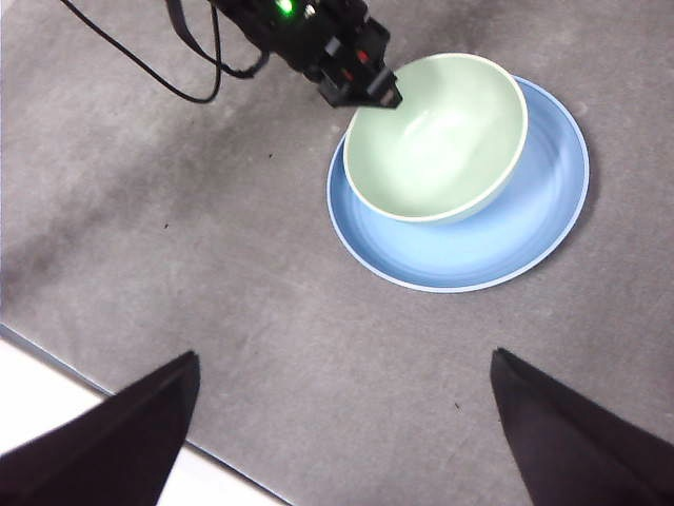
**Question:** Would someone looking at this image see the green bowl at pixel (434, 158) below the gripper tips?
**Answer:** No.

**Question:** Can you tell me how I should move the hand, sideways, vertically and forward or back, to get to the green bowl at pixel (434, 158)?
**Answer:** Right 3 inches, up 0 inches, forward 12 inches.

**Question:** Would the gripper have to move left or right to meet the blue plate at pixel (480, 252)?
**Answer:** Right.

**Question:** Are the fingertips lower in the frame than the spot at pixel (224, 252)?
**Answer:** Yes.

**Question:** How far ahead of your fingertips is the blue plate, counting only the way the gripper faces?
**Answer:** 9 inches.

